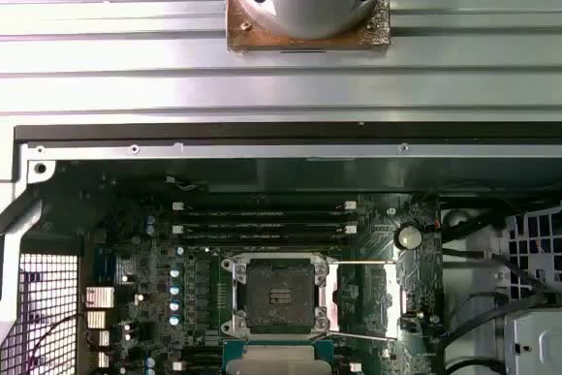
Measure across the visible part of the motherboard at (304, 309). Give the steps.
Actual size: about 28.4 cm
Opposite edges: (108, 308), (442, 310)
Size in pixels = sqrt((442 - 108)^2 + (310 - 308)^2) = 334 px
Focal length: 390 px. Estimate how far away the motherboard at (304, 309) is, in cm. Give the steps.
Depth = focal length * actual size / size in pixels = 390 * 28.4 / 334 = 33.2 cm
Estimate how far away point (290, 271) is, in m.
0.336
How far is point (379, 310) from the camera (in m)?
0.336
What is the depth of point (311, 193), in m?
0.341
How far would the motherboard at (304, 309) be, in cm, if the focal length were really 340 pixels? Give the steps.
Depth = focal length * actual size / size in pixels = 340 * 28.4 / 334 = 28.9 cm
